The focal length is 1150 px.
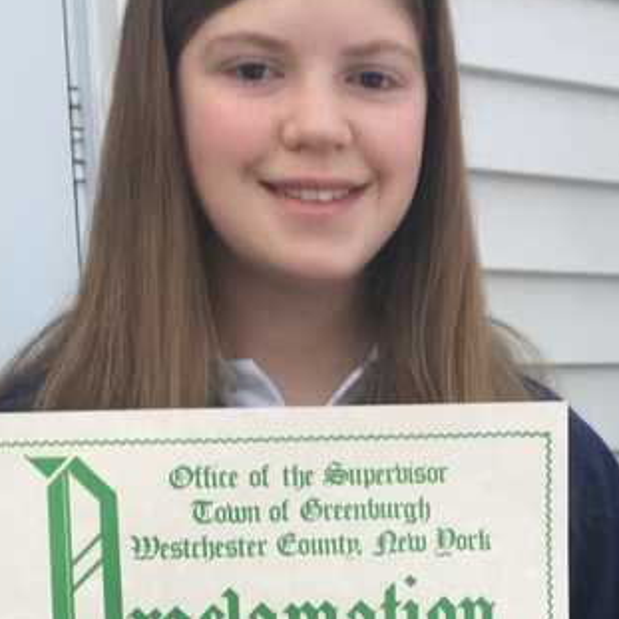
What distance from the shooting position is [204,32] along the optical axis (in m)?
0.92

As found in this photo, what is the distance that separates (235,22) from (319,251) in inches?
7.2

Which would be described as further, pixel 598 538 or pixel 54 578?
pixel 598 538

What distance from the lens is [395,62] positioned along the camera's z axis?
2.99 feet

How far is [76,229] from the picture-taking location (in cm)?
170

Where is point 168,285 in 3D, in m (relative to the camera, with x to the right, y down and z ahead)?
(-0.11, -0.02, 0.95)

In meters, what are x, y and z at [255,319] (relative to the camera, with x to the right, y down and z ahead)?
(-0.05, 0.01, 1.02)

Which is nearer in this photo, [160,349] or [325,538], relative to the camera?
[325,538]

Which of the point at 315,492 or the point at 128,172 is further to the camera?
the point at 128,172

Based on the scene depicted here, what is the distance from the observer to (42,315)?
1.70m

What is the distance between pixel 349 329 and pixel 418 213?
0.40 feet

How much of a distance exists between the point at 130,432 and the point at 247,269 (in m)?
0.27

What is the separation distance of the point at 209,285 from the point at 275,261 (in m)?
0.11

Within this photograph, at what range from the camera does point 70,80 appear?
1690 millimetres

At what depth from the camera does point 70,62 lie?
66.6 inches

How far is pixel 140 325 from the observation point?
955 millimetres

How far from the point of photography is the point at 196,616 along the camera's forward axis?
30.0 inches

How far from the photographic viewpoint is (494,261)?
2.32 m

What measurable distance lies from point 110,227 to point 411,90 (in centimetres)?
27

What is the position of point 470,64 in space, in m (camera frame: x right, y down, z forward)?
(0.32, -0.47, 2.25)

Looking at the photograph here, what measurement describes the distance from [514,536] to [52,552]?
1.01 ft
